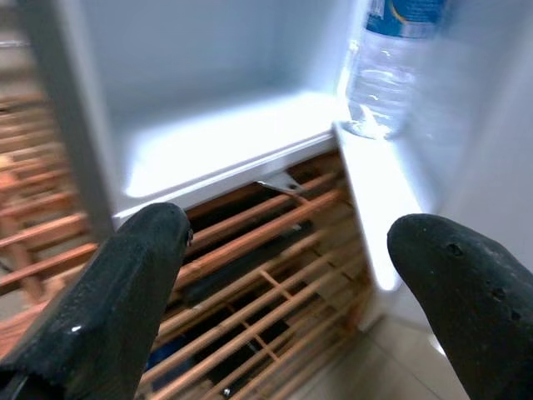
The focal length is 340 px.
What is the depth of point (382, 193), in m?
0.30
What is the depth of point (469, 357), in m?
0.07
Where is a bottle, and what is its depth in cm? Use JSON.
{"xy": [400, 29], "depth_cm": 28.3}
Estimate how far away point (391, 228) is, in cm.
10.3
